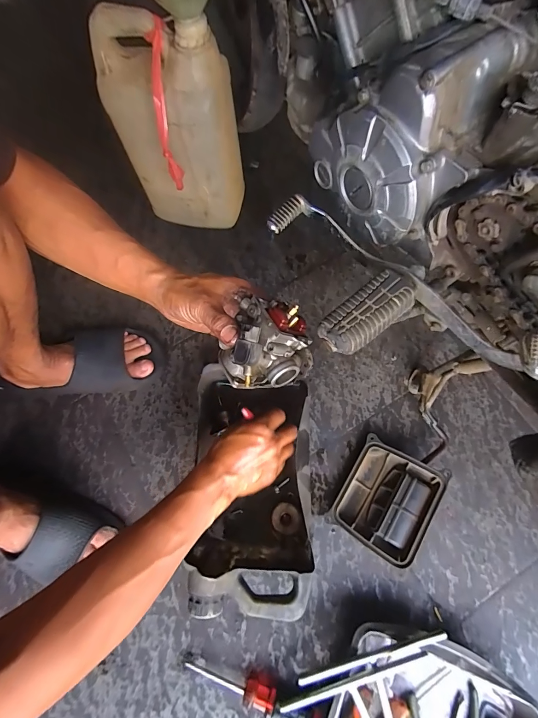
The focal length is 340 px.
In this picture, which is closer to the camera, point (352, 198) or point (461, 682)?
point (352, 198)

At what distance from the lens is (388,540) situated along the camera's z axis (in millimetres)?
471

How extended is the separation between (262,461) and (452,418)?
1.137 ft

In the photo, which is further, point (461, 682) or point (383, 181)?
point (461, 682)

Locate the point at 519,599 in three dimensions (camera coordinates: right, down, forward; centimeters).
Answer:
(35.7, 34.2, 47.8)

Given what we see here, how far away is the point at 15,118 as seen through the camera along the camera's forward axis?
1.00 m

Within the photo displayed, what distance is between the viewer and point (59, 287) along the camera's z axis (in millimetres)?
668

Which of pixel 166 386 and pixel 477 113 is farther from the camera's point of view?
pixel 166 386

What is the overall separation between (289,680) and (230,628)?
0.10 meters

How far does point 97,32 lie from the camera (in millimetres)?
435

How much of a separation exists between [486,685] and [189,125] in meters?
0.86

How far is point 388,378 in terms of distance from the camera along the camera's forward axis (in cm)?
58.5

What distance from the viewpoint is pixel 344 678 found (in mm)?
411

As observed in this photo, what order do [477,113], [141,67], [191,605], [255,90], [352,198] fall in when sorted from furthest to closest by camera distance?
1. [255,90]
2. [141,67]
3. [191,605]
4. [352,198]
5. [477,113]

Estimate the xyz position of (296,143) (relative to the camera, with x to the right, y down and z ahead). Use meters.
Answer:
(0.064, -0.497, 0.773)

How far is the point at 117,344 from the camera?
0.59m

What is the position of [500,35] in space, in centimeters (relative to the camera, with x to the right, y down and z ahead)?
(17.1, -23.8, 24.7)

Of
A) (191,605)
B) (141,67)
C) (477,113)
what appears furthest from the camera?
(141,67)

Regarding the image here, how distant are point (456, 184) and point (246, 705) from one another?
2.073 feet

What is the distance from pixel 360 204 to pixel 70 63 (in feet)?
3.57

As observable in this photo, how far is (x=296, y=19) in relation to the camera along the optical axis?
1.151ft

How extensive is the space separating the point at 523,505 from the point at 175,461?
21.58 inches

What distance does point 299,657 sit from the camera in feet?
1.51
